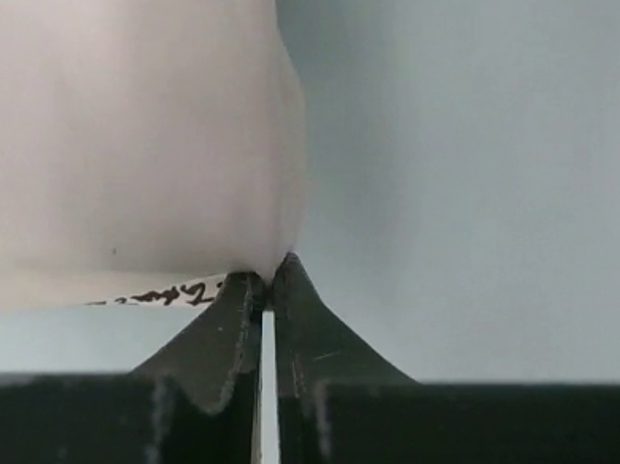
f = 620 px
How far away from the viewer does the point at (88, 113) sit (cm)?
16.9 cm
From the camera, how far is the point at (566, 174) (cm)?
16.7 cm
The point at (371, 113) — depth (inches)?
6.7 in
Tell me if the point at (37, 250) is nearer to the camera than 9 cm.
No
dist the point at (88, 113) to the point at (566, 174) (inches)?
5.2 in
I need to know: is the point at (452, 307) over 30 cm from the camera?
No
